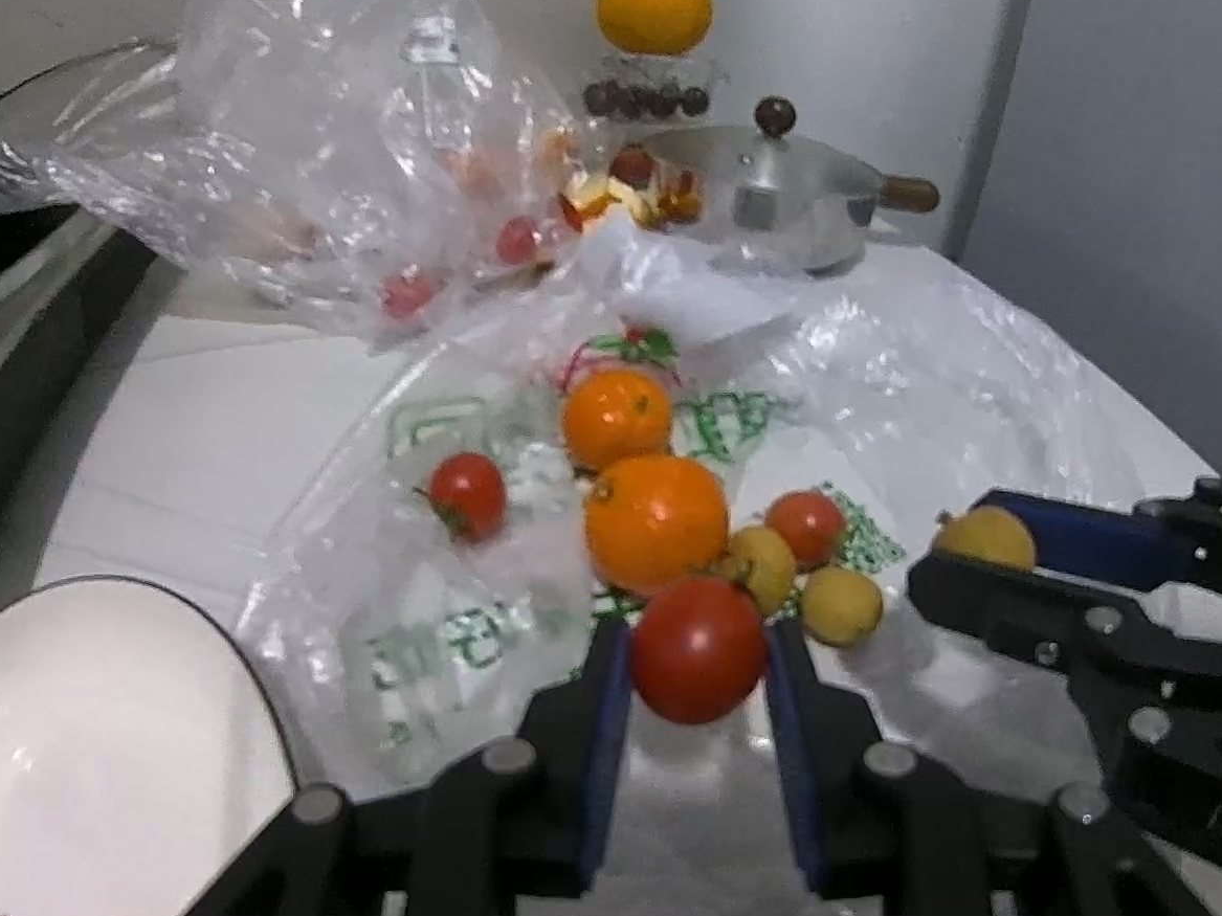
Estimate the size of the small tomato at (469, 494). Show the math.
True size ≈ 3.0 cm
Endpoints: (443, 459), (498, 533)
Size in pixels = sqrt((498 - 443)^2 + (533 - 459)^2) = 92 px
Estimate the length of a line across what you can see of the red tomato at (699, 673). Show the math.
True size ≈ 2.6 cm
Endpoints: (688, 579), (705, 724)
Size in pixels = sqrt((705 - 688)^2 + (724 - 579)^2) = 146 px
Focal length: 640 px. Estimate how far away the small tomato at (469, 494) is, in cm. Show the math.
Depth = focal length * true size / size in pixels = 640 * 3.0 / 92 = 20.9 cm
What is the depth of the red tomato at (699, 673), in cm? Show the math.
Depth = focal length * true size / size in pixels = 640 * 2.6 / 146 = 11.4 cm
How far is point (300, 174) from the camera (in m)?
0.249
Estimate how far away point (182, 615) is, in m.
0.134
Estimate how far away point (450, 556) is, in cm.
19.5
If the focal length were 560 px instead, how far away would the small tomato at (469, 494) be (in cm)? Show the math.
Depth = focal length * true size / size in pixels = 560 * 3.0 / 92 = 18.3 cm
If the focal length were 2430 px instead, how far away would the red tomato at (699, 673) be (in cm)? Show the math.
Depth = focal length * true size / size in pixels = 2430 * 2.6 / 146 = 43.3 cm
